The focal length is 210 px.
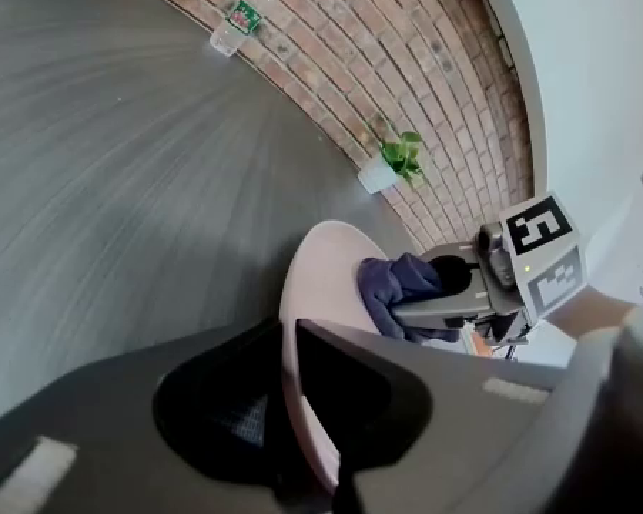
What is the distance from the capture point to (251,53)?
39.3 cm

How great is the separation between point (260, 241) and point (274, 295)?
43 millimetres

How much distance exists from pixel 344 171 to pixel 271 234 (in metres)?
0.420

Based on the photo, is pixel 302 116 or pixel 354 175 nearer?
pixel 302 116

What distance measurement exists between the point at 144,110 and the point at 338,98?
0.588 metres

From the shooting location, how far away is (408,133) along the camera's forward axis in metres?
0.551

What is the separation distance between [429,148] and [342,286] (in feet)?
2.471

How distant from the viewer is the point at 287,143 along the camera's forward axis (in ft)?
1.012

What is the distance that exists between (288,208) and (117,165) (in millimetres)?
158

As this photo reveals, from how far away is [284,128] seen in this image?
0.337 meters

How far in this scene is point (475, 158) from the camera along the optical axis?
75.0 centimetres

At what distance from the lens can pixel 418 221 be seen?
998mm

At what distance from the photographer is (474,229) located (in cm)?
111.1

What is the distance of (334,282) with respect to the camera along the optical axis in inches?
7.65

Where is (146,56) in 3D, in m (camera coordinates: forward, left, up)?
(0.122, 0.188, 0.217)

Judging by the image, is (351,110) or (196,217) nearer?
(196,217)

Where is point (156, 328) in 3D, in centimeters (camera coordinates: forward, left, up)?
(7.9, 7.2, -3.5)

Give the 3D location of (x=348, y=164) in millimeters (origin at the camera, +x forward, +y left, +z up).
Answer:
(633, -91, 287)

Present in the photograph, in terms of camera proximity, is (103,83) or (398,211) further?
(398,211)

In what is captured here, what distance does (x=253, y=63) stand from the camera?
0.415m

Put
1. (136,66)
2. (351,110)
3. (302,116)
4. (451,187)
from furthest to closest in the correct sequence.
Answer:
(451,187), (351,110), (302,116), (136,66)

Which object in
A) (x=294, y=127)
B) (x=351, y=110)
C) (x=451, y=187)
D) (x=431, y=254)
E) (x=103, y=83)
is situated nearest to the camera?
(x=103, y=83)

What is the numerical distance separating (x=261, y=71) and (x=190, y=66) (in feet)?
1.173
